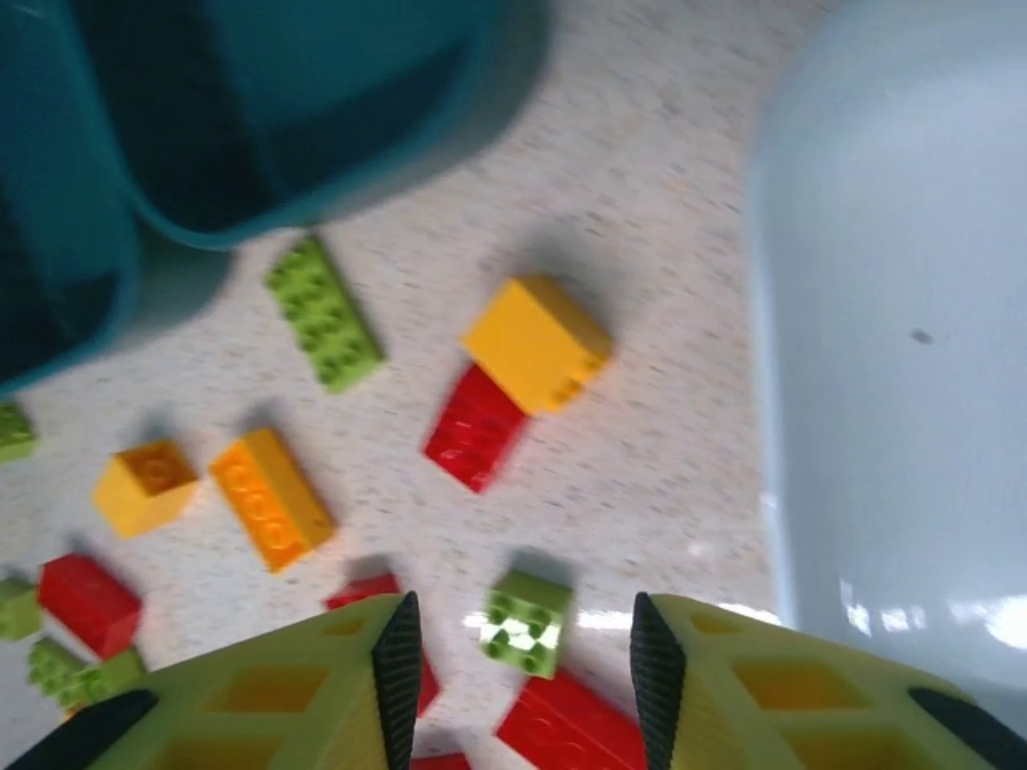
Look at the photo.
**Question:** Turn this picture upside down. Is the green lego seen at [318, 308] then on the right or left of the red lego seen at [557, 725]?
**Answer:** right

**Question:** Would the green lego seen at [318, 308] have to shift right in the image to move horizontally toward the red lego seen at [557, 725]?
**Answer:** yes

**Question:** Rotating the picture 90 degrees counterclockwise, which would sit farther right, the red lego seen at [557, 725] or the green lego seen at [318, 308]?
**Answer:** the red lego

